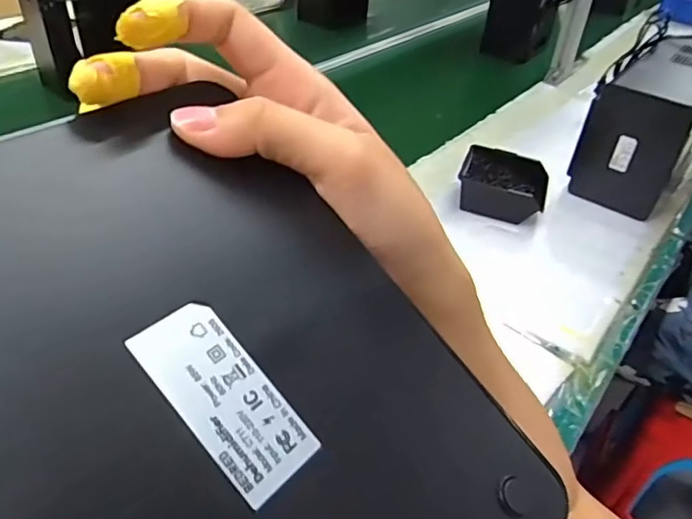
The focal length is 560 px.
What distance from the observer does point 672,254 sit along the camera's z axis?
0.837m

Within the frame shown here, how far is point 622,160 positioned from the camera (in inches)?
34.20

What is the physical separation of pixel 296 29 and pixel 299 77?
155.7 cm

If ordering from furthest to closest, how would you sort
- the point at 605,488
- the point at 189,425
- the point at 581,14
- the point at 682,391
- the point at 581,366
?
the point at 581,14 > the point at 605,488 > the point at 682,391 > the point at 581,366 > the point at 189,425

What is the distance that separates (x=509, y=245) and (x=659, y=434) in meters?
0.463

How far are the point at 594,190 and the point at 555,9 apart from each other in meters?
0.634

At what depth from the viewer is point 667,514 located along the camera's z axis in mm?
1304

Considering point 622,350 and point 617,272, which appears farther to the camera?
point 617,272

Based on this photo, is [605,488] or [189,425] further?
[605,488]

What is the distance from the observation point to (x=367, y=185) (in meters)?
0.191

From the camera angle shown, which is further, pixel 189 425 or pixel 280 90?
pixel 280 90

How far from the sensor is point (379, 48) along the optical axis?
1.573m

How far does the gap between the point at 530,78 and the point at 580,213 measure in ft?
2.379

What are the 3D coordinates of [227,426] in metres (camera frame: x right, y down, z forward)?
(-0.031, 0.044, 0.147)

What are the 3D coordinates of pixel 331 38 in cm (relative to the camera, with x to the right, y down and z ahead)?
(-4.1, -63.2, 160.3)

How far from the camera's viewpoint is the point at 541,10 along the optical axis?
135.8 cm

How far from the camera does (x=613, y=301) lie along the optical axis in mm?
729

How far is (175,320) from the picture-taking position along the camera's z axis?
15.6 centimetres

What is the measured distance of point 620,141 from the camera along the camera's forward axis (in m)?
0.861

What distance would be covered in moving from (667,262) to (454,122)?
0.858m

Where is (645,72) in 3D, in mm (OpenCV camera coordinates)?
(478, -298, 884)

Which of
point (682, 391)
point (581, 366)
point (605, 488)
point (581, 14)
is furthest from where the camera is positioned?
point (581, 14)

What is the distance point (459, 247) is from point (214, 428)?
732 millimetres
